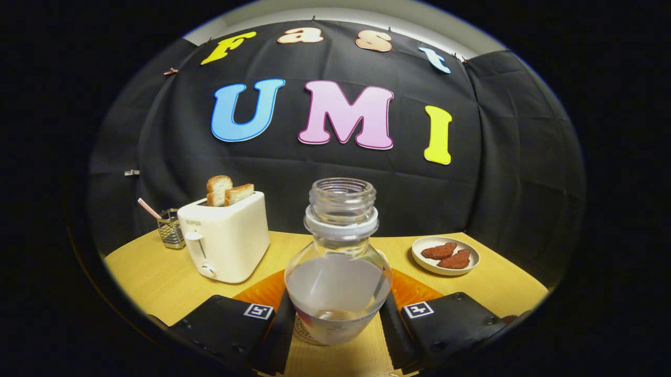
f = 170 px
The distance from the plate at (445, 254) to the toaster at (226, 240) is 0.479 m.
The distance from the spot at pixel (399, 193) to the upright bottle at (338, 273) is 0.597 m.
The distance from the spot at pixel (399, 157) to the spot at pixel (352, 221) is 0.600 m.
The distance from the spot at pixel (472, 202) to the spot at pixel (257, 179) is 1.012 m.
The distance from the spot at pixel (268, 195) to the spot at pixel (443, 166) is 0.726 m.
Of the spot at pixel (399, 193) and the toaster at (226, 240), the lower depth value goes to the toaster at (226, 240).
